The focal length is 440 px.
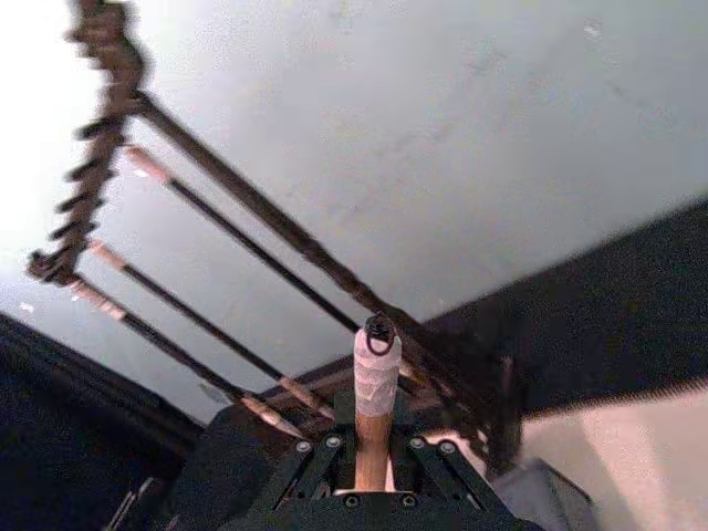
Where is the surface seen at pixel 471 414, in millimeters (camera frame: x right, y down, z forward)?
(80, 99, 290)

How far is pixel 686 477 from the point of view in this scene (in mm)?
217

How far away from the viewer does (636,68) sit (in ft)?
0.924

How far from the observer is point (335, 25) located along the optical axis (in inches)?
12.60

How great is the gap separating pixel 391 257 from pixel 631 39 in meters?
0.274

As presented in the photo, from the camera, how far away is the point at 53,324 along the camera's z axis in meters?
0.917

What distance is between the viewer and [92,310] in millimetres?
805

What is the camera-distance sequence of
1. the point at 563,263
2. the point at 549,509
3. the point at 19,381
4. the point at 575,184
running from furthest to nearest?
the point at 19,381
the point at 563,263
the point at 575,184
the point at 549,509

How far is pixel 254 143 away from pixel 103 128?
194 mm

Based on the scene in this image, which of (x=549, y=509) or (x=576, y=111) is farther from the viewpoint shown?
(x=576, y=111)

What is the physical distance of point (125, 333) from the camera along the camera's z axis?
83.8cm

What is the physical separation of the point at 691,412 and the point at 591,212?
7.00 inches

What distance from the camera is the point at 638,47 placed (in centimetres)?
27.3

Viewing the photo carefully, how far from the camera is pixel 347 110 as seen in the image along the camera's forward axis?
36.5cm

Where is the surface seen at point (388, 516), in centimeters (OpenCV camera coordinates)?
(0.8, 5.5, 9.4)

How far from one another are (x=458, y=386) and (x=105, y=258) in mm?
268

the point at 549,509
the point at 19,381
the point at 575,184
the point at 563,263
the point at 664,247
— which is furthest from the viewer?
the point at 19,381

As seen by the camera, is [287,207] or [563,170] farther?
[287,207]

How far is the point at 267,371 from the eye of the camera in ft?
1.187

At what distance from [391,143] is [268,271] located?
25.7cm

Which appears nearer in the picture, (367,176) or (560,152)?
(560,152)

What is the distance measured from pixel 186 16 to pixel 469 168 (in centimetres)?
26.5

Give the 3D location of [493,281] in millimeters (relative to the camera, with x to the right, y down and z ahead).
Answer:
(146, 16, 447)
